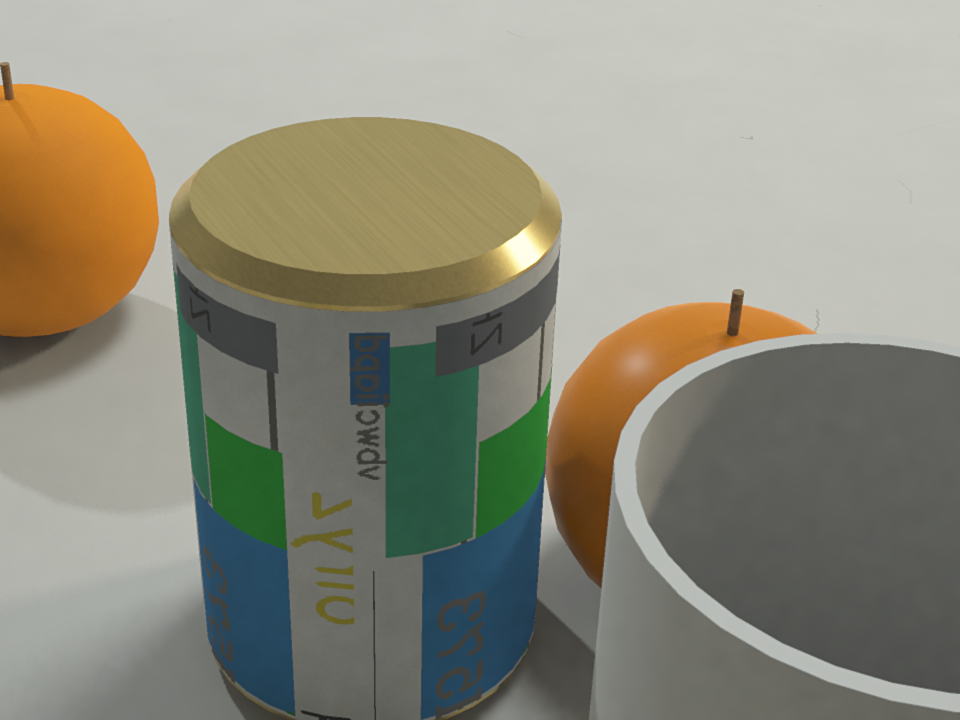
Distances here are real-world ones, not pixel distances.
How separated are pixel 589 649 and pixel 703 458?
0.103 m

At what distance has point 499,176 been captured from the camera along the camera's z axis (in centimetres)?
29.0

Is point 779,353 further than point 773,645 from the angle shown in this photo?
Yes

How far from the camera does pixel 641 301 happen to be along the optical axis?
47.0cm

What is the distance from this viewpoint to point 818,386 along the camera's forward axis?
0.251 m

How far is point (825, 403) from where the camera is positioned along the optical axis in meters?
0.253

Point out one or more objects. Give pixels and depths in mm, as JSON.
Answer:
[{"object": "can", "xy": [367, 411], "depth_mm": 267}]

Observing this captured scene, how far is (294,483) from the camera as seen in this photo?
10.94 inches

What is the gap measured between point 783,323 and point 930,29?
40.5 cm

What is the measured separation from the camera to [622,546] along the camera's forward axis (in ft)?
0.683

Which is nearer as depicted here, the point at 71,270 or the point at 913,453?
the point at 913,453

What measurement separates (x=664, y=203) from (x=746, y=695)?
0.352 m

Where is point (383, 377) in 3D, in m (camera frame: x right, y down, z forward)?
(-0.017, 0.003, 0.263)

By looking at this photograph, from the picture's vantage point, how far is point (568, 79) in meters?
0.620

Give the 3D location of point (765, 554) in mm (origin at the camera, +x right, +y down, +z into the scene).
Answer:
(51, 35, 269)

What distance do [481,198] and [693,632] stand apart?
0.371 feet

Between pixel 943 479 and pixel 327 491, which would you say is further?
pixel 327 491

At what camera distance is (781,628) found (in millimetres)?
280
